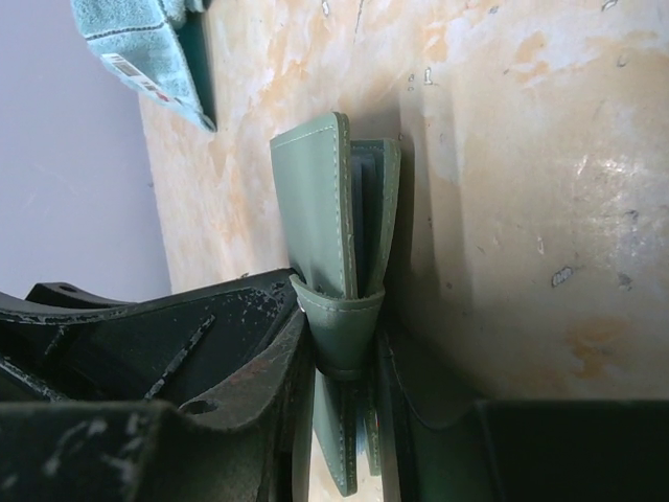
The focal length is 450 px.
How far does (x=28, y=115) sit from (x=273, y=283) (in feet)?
1.757

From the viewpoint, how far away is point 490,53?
9.4cm

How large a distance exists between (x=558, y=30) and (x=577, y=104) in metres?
0.014

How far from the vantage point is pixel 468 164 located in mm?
106

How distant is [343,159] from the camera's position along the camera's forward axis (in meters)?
0.116

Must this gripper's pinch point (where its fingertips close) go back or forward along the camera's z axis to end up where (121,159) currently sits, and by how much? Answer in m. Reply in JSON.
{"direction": "forward", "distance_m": 0.455}

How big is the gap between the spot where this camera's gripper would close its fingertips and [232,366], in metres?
0.050

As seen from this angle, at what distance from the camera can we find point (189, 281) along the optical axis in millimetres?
487

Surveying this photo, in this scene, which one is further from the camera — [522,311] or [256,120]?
[256,120]

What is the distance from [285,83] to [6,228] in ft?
1.739

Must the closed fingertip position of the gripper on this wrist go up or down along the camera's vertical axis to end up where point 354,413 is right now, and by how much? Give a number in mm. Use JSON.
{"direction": "down", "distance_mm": 27}

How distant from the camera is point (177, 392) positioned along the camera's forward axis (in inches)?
6.50

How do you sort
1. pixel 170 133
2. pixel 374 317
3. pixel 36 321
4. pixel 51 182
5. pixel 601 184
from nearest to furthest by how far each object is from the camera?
1. pixel 601 184
2. pixel 374 317
3. pixel 36 321
4. pixel 170 133
5. pixel 51 182

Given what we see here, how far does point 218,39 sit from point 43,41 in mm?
417

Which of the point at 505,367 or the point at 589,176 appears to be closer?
the point at 589,176

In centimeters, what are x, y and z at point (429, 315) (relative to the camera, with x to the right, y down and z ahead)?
(2.8, 1.9, 13.0)

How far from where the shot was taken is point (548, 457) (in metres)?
0.030

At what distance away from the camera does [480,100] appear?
0.099 metres

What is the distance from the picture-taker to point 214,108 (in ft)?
0.927

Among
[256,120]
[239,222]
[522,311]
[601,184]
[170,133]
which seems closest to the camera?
[601,184]

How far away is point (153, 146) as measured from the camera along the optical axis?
53.1 centimetres

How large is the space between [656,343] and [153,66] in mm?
307

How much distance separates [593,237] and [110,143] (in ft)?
2.054

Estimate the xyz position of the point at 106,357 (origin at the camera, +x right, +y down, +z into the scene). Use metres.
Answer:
(-0.082, 0.038, 0.167)

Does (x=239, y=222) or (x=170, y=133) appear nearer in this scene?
(x=239, y=222)

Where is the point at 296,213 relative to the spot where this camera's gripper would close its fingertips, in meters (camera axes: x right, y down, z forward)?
(-0.018, -0.034, 0.001)

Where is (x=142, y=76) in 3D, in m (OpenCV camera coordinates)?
(-0.122, -0.111, 0.296)
